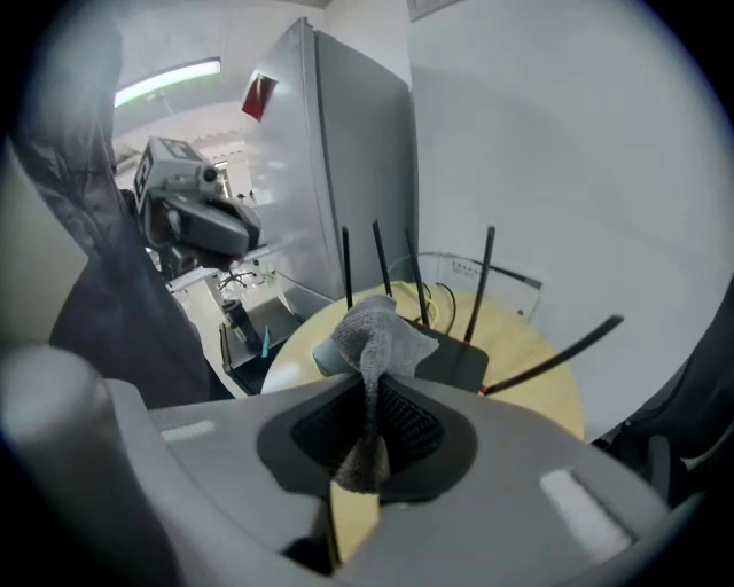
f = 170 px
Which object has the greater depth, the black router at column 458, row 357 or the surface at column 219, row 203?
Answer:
It would be the black router at column 458, row 357.
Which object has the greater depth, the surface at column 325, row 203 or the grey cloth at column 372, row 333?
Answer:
It would be the surface at column 325, row 203.
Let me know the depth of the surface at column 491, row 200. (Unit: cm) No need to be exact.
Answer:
Close to 36 cm.
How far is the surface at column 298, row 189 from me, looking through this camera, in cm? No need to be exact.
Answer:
42 cm from the camera.
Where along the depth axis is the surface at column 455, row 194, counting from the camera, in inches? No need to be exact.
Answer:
Maybe 17 in.
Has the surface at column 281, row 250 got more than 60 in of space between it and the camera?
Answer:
No
